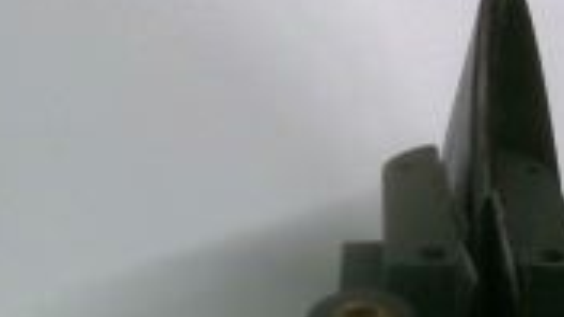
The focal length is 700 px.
1. please estimate depth for the spot at pixel column 30, row 193
22.1 cm.
2. Distance from the spot at pixel column 424, row 40 to the spot at pixel column 27, row 107?
The distance is about 22.3 cm.
3. how much further back is the spot at pixel column 363, row 1 compared to the spot at pixel column 4, row 104
About 13.1 cm further away.
4. Let me check the distance from the spot at pixel column 1, row 126 to the spot at pixel column 30, row 193.
Straight line: 2.2 cm.
5. Determine whether the spot at pixel column 1, row 126 is positioned farther from the camera than the spot at pixel column 424, row 40. Answer yes or no.
No.
6. Distance of the spot at pixel column 27, row 107 from camera < 51 cm? Answer yes or no.
Yes.
7. How far back from the lens is the spot at pixel column 450, row 97?
37.5 cm, roughly.
8. Let me check the distance from the spot at pixel column 363, row 1 to the spot at pixel column 450, row 97.
Estimated: 7.1 cm.
